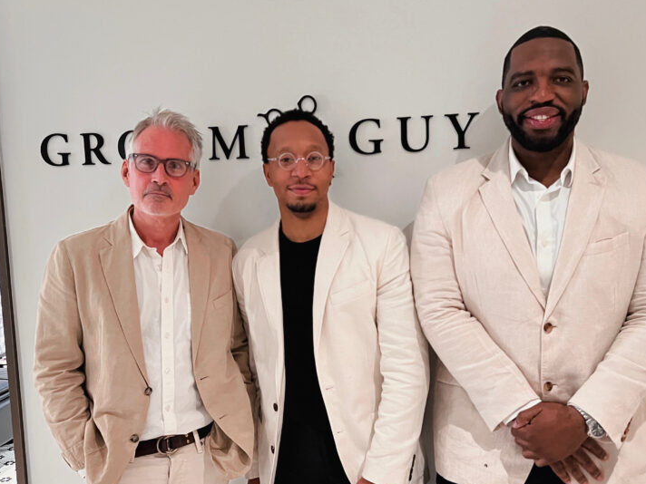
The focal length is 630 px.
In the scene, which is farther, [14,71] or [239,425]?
[14,71]

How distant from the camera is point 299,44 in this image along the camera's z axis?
7.00ft

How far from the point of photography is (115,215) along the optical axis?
2345 mm

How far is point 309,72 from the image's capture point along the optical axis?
2.14m

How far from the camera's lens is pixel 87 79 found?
2295 mm

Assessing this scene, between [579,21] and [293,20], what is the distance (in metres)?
0.90

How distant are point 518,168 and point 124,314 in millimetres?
1184

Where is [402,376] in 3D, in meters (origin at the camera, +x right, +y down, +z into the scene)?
(0.23, 0.39, 1.80)

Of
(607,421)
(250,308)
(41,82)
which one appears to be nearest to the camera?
(607,421)

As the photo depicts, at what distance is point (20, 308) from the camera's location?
2.44 m

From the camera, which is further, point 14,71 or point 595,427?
point 14,71

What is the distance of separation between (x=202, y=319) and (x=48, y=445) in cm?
110

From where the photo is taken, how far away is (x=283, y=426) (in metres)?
1.89

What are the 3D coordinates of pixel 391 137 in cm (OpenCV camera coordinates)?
(23, -35, 212)

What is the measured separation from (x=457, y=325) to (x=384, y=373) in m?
0.27

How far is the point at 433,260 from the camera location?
1791 mm

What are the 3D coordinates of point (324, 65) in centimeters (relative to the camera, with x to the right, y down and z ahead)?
(0, -59, 213)

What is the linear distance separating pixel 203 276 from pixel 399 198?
2.36ft

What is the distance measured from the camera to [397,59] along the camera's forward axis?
2.08 metres

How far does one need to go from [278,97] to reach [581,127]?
990mm

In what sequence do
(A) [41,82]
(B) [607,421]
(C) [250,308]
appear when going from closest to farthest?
1. (B) [607,421]
2. (C) [250,308]
3. (A) [41,82]

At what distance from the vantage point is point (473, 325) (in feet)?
5.63
